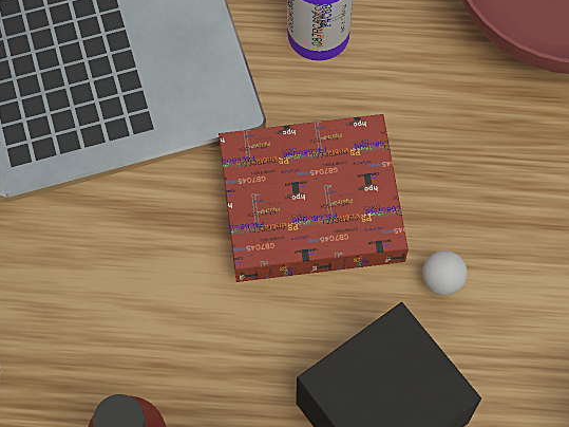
Operator: please estimate depth for the laptop at (x=29, y=25)
Report lengths in cm.
Robot: Roughly 97.8 cm.
Operator: What's the camera's distance to the spot at pixel (x=397, y=233)? Report lengths in cm.
Robot: Roughly 89.2 cm.
Operator: Need depth of the ball at (x=444, y=273) from the camera. Report lengths in cm.
Robot: Roughly 87.5 cm.
Operator: Could you check if the spot at pixel (x=156, y=345) is closer to the camera than 40 cm?
Robot: No.
Operator: depth from camera for the spot at pixel (x=103, y=152)
Report lengths in cm.
Robot: Roughly 93.4 cm.
